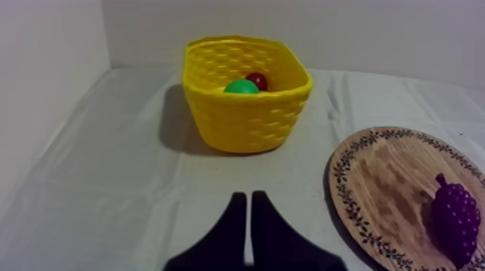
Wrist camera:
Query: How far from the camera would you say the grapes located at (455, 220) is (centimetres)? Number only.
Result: 27.7
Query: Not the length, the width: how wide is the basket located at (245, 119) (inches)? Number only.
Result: 6.8
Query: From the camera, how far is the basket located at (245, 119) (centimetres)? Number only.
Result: 38.4
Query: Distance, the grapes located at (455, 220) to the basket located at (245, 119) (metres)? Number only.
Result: 0.325
